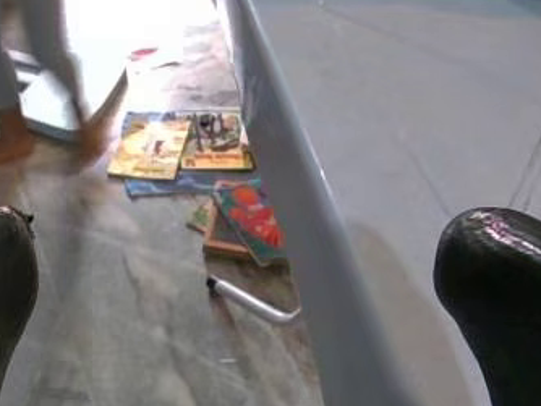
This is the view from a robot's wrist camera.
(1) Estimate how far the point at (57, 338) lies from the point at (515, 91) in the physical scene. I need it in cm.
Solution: 88.5 centimeters
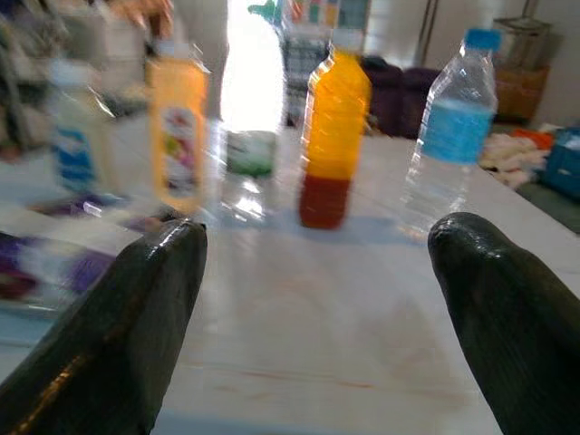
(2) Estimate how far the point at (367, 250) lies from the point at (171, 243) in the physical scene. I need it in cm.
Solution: 34.0 centimeters
